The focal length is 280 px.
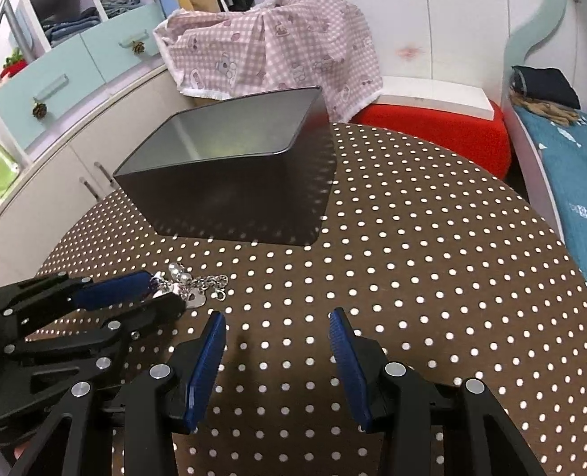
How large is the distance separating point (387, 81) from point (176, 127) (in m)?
1.271

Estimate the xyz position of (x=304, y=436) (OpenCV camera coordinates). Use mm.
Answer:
(6, 89, 101)

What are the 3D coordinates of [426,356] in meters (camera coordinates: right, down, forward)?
(0.065, 0.056, 0.113)

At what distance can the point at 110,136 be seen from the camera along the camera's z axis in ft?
2.286

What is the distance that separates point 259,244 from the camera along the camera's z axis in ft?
0.605

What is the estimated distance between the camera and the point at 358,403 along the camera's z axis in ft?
0.224

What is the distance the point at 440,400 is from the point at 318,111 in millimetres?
171

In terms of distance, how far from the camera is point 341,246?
0.551 ft

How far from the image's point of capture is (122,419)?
0.054m

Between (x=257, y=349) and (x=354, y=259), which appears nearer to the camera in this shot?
(x=257, y=349)

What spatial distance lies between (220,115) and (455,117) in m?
1.097

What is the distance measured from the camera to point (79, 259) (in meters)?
0.232

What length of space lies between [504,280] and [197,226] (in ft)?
0.676

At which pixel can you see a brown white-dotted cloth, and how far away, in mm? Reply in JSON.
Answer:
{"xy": [413, 268], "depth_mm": 146}

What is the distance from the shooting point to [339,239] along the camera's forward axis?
0.172 meters

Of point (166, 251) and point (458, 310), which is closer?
point (458, 310)

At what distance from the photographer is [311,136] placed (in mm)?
153

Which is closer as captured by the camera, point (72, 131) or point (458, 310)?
point (458, 310)
